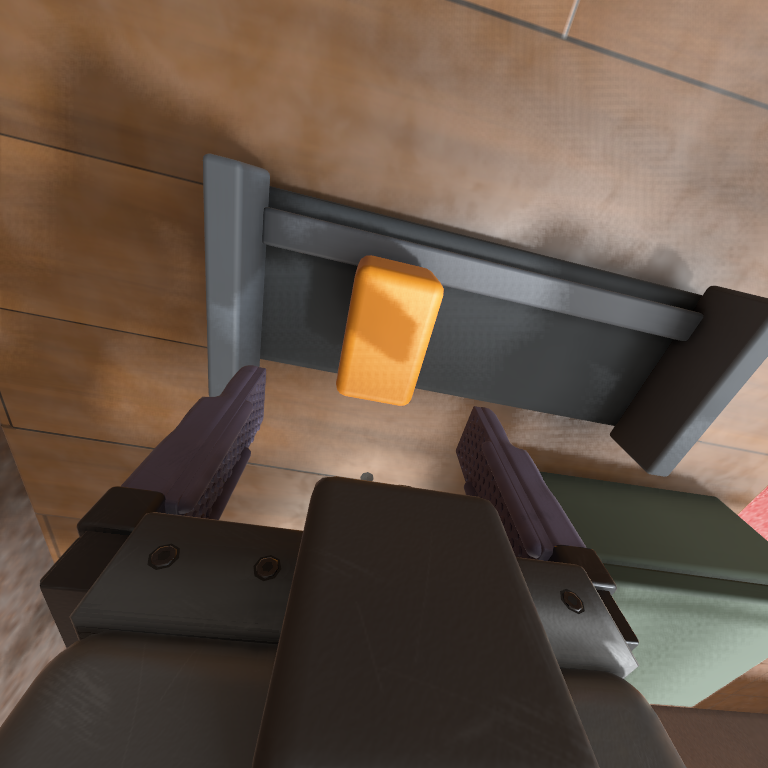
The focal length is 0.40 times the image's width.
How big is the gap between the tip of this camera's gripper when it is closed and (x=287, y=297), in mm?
161

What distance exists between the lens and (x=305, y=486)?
0.41 metres

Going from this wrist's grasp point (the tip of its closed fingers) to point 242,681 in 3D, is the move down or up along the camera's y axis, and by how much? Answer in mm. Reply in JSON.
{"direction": "down", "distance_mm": 27}

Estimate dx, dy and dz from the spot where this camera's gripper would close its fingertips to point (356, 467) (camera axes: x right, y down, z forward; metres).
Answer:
(-0.025, 0.087, 0.242)

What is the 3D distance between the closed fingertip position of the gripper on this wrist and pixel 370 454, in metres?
0.24

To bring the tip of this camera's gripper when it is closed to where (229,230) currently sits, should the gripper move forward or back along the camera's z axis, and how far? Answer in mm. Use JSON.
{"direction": "forward", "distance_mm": 41}

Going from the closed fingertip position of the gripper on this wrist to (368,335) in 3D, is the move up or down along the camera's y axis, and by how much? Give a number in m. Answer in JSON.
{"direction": "up", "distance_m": 0.044}

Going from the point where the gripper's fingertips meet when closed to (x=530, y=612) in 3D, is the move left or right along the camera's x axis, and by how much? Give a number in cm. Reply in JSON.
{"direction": "right", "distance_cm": 2.6}

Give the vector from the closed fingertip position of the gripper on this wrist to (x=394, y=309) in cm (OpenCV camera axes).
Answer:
(1.4, -5.8, 4.3)

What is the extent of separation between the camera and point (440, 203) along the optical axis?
0.882 feet

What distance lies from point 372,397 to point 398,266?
88mm

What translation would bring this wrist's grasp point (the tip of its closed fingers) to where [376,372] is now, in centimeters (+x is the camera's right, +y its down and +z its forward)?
(0.3, -2.1, 6.3)

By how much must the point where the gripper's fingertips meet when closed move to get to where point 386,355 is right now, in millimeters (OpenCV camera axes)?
(9, -32, 57)

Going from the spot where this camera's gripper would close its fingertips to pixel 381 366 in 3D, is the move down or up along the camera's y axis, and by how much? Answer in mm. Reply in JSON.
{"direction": "up", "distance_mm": 25}

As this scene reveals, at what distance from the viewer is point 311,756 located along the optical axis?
27 millimetres

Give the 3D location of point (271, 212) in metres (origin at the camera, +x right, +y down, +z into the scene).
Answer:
(-0.079, -0.120, 0.233)

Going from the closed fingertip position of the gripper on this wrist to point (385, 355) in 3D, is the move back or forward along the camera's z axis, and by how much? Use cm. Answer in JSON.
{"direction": "forward", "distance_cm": 5.7}

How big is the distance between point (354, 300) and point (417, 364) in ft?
0.19

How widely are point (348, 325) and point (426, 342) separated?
51 mm

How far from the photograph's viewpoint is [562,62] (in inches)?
9.03
